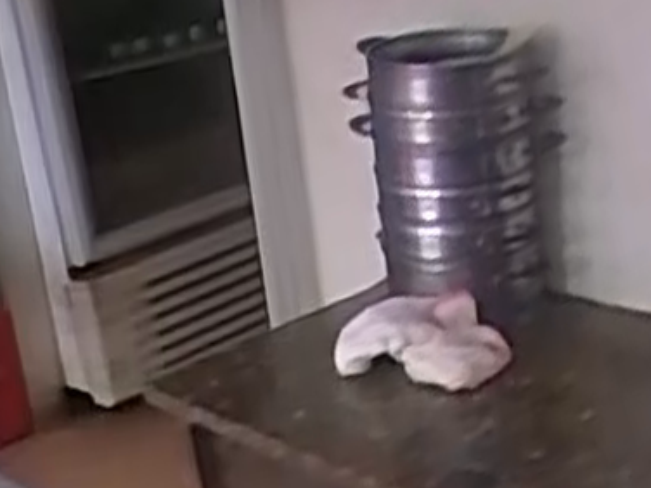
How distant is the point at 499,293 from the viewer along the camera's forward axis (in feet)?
4.739

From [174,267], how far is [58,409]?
0.327 meters

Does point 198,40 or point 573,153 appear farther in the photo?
point 198,40

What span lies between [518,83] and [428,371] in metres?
0.322

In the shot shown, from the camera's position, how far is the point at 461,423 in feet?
4.136

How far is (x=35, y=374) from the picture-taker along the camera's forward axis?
2.442 meters

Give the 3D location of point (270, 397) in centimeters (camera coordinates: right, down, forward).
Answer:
(-5.6, 15.7, 138.2)

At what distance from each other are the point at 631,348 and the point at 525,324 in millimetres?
139

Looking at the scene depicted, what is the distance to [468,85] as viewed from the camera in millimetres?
1387

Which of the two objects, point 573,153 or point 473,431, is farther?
point 573,153

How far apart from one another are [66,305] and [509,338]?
3.598 ft

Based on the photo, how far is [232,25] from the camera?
1860mm

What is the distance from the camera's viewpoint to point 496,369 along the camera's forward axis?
1.355 m

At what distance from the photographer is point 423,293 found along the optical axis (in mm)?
1451

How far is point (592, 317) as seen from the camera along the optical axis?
1.436 m

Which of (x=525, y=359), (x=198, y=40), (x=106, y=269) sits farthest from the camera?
(x=198, y=40)

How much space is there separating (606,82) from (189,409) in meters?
0.553

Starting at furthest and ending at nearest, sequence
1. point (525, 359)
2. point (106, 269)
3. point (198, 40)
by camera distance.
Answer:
point (198, 40) > point (106, 269) > point (525, 359)

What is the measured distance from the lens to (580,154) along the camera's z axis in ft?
4.778

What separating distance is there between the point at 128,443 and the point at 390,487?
4.202 feet

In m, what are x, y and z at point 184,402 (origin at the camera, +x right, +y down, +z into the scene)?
(-0.142, 0.159, 1.364)

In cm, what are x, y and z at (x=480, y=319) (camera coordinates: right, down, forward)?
(16.6, 8.1, 143.4)

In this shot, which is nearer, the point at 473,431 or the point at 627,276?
the point at 473,431
